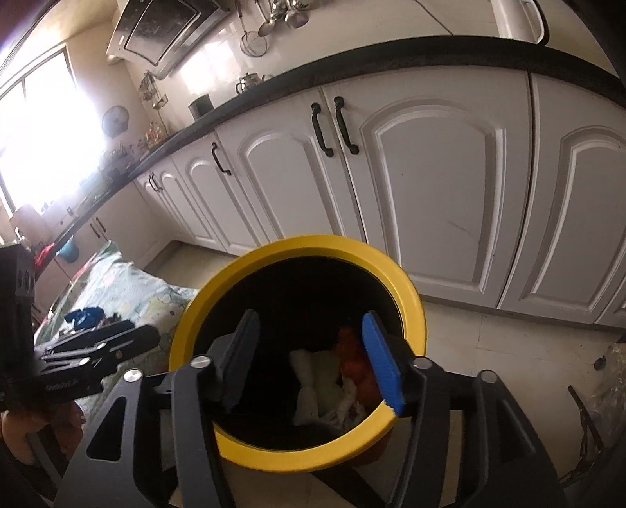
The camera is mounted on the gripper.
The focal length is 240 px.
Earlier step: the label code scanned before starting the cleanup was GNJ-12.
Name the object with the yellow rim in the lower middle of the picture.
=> It is a dark bin with some trash inside.
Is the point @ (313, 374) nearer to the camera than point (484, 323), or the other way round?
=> The point @ (313, 374).
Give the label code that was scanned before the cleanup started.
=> GNJ-12
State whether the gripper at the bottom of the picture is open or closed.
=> Open.
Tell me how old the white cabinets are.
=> Can't tell from the photo.
